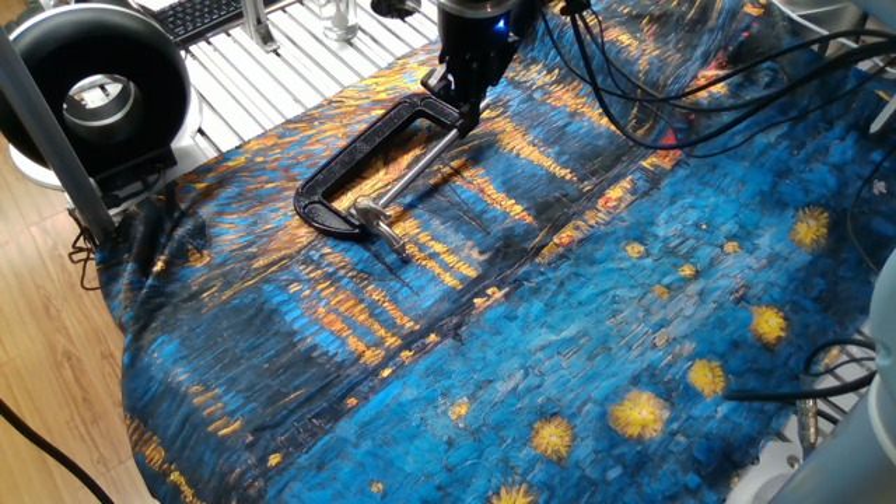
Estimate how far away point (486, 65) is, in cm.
69.6
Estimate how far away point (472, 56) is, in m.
0.677
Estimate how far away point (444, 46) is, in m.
0.659
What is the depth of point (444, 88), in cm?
68.1
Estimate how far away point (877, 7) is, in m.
0.359
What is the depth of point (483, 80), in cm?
71.3
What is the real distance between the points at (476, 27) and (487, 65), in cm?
7.7
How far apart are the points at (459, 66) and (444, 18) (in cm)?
5.7
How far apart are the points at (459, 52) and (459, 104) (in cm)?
6.9
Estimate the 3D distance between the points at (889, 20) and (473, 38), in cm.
36.0
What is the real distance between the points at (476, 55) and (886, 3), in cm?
39.7
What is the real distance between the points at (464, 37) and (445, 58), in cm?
4.2
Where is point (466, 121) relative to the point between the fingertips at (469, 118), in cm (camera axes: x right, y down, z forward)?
-0.4, 0.6, -1.4
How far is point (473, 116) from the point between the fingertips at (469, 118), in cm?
1.8
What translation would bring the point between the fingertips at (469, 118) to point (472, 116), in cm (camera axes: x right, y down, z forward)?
0.3, 0.2, -2.0
